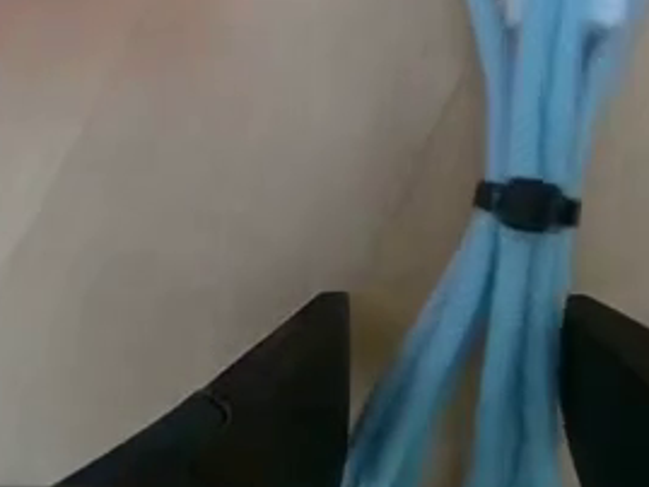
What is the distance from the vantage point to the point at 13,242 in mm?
114

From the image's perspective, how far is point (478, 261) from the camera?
0.098 metres

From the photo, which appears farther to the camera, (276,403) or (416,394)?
(416,394)

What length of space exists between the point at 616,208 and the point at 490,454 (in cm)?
3.8

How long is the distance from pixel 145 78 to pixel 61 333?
3.8 cm

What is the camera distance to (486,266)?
0.099 m

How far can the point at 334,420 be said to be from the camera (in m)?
0.089

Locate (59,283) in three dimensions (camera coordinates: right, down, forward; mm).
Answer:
(-38, 6, 114)

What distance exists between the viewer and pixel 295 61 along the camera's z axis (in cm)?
11.0

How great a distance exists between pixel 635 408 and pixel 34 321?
0.082m

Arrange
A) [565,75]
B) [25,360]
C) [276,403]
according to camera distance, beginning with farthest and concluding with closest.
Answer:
1. [25,360]
2. [565,75]
3. [276,403]

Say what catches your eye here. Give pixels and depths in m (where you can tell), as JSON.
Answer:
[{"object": "light-blue cable", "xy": [536, 112]}, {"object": "worktop", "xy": [13, 232], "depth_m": 0.114}]

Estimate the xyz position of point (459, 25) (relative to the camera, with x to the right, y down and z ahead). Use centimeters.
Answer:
(1.9, -3.1, 10.7)

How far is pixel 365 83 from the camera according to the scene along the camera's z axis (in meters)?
0.109

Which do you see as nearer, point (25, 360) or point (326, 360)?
point (326, 360)

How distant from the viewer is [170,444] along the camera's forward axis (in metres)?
0.065

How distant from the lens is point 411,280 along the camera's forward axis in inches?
4.31

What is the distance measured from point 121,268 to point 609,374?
67mm
